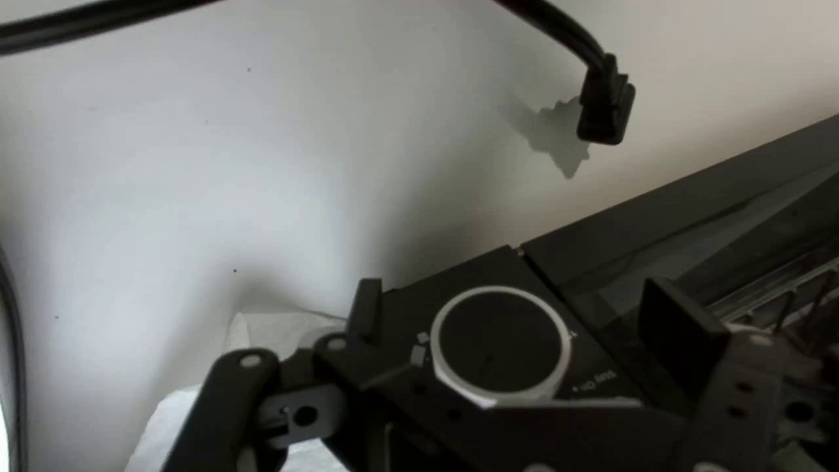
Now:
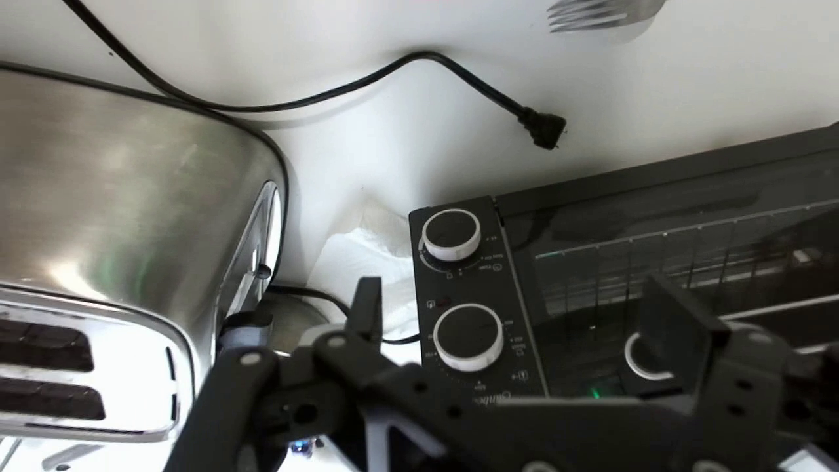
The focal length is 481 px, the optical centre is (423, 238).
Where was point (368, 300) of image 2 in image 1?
on the gripper
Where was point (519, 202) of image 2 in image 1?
[573, 251]
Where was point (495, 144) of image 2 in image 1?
[502, 147]
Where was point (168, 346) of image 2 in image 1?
out of view
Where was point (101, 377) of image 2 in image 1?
out of view
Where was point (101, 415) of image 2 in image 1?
out of view
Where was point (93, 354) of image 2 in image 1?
out of view
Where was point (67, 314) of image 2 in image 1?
out of view
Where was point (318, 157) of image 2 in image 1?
[112, 213]
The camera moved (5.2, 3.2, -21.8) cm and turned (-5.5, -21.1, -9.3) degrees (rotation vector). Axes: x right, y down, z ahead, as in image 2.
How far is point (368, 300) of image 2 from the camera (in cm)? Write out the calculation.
Match in image 1: it moves with the camera, so can't triangulate
Depth ≈ 13.8 cm
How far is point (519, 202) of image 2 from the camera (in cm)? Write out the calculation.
Match in image 1: (573, 251)
Lens distortion: small
Without the rotation = (573, 251) rotated by (5.5, 21.1, 9.3) degrees = (802, 248)
Parallax in x = 802 - 519 = 283 px
Pixels from centre = 802 - 423 = 379 px
Depth = (focal length × move right - pixels from centre × move ahead) / parallax = (481 × 5.2 - 379 × (-21.8)) / 283 = (2501.2 - (-8262.2)) / 283 = 10763.4 / 283 = 38.0 cm
